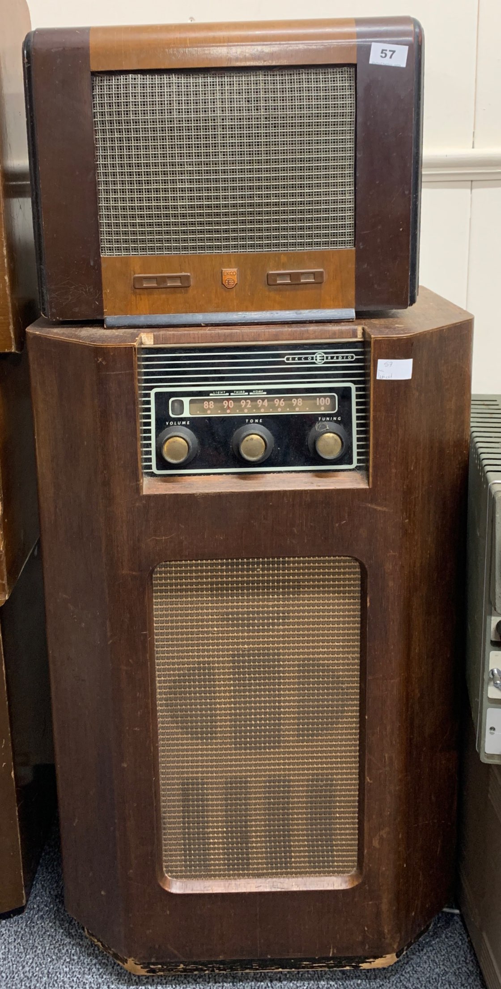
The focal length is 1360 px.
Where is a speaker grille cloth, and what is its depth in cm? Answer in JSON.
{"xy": [257, 717], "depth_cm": 170.8}
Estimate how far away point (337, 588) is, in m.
1.666
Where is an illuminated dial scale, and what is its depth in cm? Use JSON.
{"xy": [254, 428], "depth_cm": 161.0}
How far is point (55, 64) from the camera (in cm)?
153.7
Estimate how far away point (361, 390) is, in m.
1.621
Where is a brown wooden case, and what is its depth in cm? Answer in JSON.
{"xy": [246, 527], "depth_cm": 162.5}
